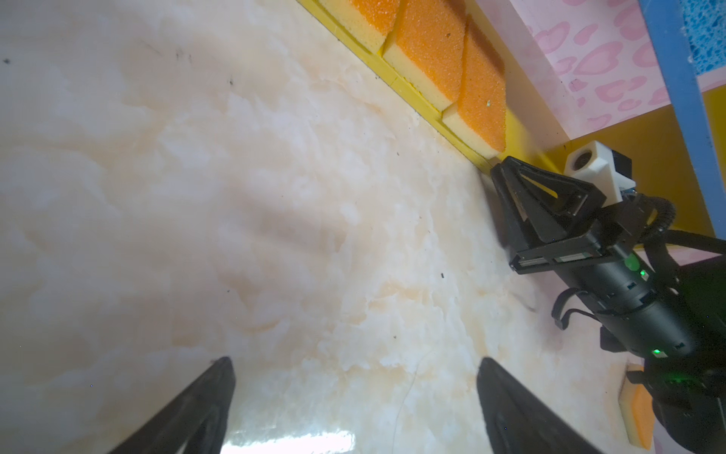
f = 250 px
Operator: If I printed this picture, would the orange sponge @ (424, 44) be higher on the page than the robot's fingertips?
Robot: yes
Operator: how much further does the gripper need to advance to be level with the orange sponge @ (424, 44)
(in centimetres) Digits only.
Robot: 17.1
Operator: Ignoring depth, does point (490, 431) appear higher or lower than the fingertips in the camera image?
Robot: lower
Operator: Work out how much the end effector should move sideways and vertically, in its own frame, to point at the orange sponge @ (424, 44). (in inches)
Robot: 2.3 to the right, then 4.6 up
